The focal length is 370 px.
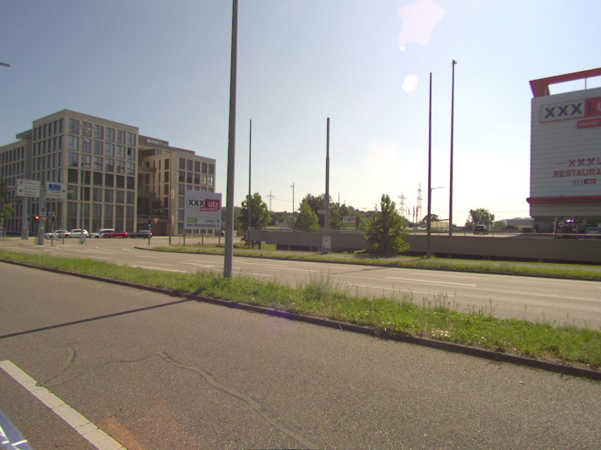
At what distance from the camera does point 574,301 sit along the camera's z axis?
8.79m

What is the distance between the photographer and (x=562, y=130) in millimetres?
67922

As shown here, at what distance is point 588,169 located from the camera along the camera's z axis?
65.6 m

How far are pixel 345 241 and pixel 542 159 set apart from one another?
5560 centimetres

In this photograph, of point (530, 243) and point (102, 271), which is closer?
point (102, 271)

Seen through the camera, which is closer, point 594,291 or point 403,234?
point 594,291

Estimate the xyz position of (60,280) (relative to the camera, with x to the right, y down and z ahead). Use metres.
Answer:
(-6.86, 1.55, 10.45)

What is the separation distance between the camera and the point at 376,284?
11307mm

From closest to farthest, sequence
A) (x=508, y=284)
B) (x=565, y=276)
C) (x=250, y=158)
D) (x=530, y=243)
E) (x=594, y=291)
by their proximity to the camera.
(x=594, y=291) < (x=508, y=284) < (x=565, y=276) < (x=530, y=243) < (x=250, y=158)

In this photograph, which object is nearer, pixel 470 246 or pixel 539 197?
pixel 470 246

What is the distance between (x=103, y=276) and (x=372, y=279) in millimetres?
8356

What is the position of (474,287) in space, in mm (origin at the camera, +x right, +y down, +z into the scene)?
(4895, 1728, 10779)

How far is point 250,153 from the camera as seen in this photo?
3320 centimetres

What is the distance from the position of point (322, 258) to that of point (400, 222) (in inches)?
241

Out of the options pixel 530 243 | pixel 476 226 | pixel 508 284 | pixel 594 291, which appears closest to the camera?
pixel 594 291

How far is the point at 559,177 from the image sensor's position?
68.0 m

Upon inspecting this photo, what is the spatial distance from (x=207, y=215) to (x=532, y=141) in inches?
2427

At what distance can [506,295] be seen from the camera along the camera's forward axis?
9.72m

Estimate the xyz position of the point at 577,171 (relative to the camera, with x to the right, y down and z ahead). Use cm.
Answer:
(4778, -896, 6656)

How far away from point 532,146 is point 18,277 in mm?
79781

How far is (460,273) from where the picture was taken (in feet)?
53.3

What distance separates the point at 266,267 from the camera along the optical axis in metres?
17.4

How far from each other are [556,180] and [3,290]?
79829 mm
